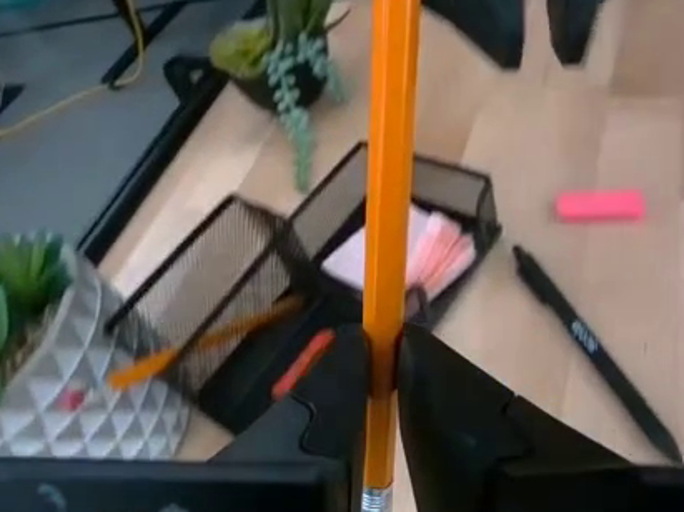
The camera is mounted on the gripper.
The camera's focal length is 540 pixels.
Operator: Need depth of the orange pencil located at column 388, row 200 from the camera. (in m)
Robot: about 0.089 meters
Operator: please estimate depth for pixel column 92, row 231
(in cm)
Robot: about 46.7 centimeters
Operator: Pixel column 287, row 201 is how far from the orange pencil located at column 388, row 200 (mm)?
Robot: about 361 millimeters
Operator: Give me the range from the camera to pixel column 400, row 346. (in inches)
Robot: about 3.7 inches
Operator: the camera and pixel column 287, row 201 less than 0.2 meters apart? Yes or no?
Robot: no
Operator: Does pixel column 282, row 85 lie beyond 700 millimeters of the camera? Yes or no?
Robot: no
